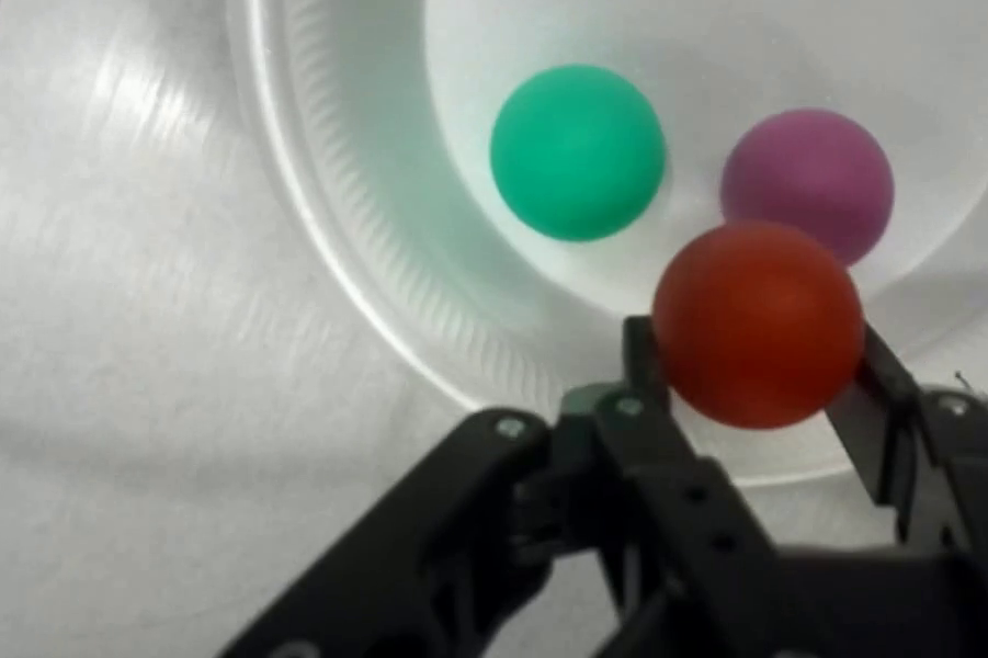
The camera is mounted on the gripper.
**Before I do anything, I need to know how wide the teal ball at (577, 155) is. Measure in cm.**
4.0 centimetres

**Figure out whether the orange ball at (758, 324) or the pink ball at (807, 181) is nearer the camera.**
the orange ball

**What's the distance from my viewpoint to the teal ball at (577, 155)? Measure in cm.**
17.2 centimetres

